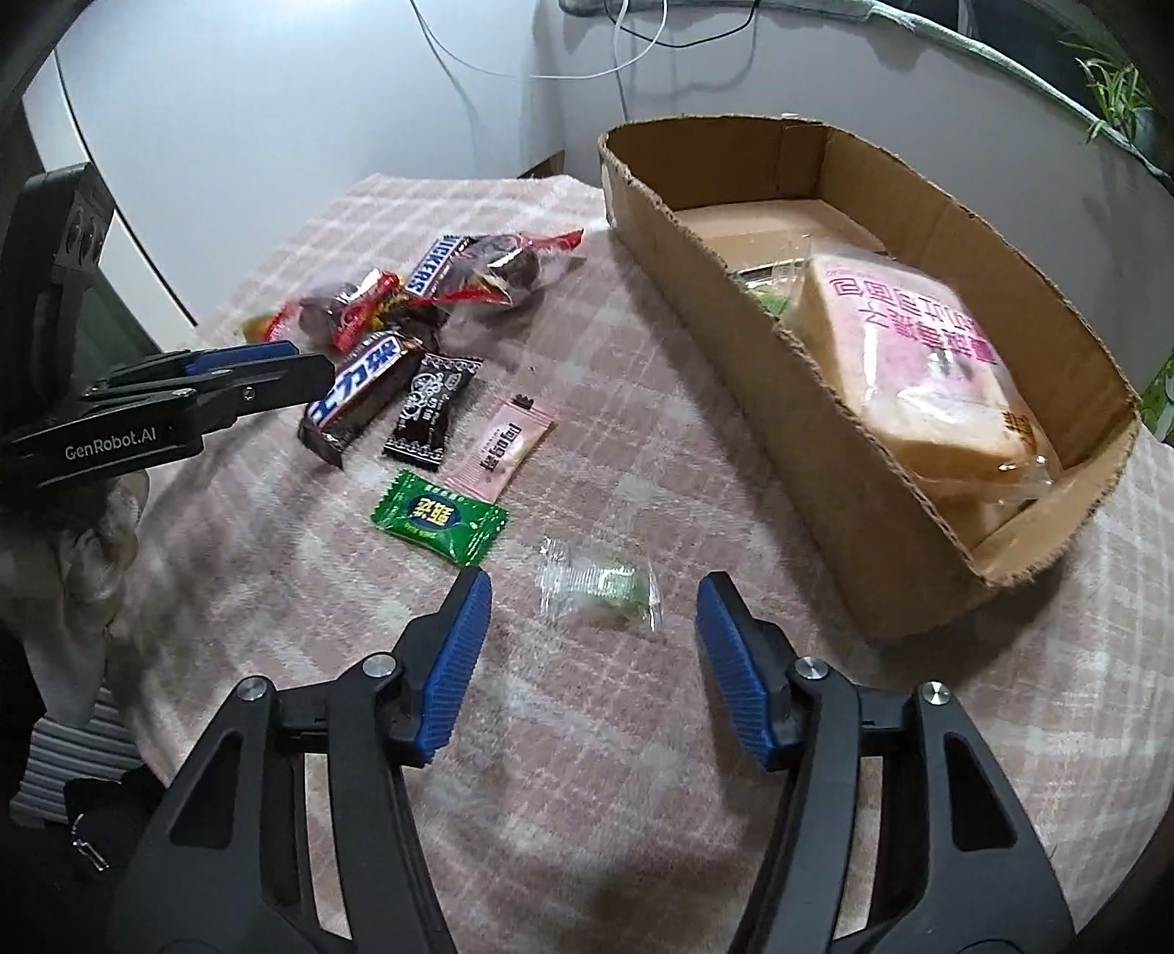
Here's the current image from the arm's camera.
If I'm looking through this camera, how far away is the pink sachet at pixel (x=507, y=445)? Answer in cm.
16.4 cm
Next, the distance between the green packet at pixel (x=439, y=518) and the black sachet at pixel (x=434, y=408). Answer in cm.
4.6 cm
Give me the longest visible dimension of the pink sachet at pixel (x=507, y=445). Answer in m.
0.044 m
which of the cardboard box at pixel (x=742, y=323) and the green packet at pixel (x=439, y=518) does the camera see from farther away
The green packet
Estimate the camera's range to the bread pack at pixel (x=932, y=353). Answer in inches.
4.6 in
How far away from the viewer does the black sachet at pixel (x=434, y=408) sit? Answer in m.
0.171 m
